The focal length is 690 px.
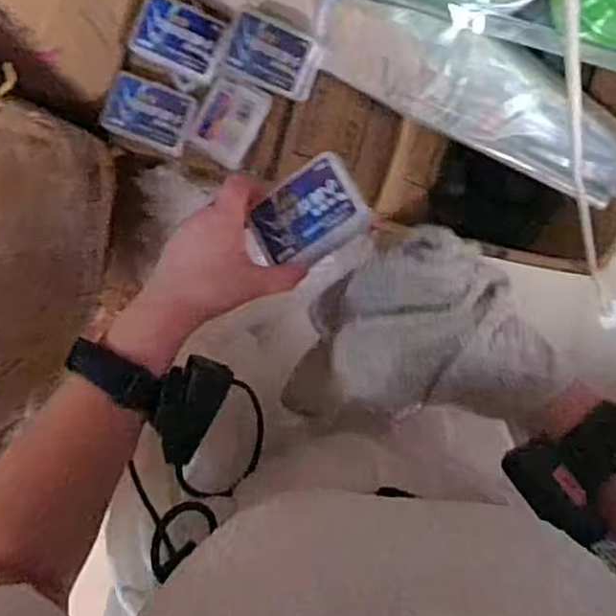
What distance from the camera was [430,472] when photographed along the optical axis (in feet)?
1.461

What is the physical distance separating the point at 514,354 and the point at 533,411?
0.042 metres

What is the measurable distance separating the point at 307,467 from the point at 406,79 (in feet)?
1.548

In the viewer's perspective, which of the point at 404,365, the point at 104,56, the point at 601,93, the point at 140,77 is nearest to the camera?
the point at 404,365

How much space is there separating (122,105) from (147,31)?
7.9cm

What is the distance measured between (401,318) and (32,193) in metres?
0.297

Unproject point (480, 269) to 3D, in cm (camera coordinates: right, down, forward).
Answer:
(11.4, -2.5, 45.4)

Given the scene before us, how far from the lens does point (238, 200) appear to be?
49.0 cm

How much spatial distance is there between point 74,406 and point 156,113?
1.293 feet

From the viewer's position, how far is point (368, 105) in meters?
0.779

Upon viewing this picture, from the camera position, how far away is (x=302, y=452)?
1.669 feet

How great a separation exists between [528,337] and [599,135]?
1.352 ft

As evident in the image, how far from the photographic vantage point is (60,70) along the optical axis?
0.603 metres

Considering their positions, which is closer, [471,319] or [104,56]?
[471,319]

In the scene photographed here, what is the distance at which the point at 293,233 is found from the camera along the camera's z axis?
1.699 ft

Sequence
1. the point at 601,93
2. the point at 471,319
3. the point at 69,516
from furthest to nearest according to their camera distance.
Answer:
the point at 601,93
the point at 471,319
the point at 69,516

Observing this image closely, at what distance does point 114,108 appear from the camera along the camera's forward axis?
71.0 cm

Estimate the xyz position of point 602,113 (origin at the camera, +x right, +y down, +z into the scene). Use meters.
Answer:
(0.331, -0.219, 0.769)

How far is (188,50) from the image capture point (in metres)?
0.689

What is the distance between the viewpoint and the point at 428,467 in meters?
0.448

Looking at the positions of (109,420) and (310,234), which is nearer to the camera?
(109,420)

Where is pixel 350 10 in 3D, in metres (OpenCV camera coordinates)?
(0.046, -0.321, 0.737)

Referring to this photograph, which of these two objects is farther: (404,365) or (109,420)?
(404,365)
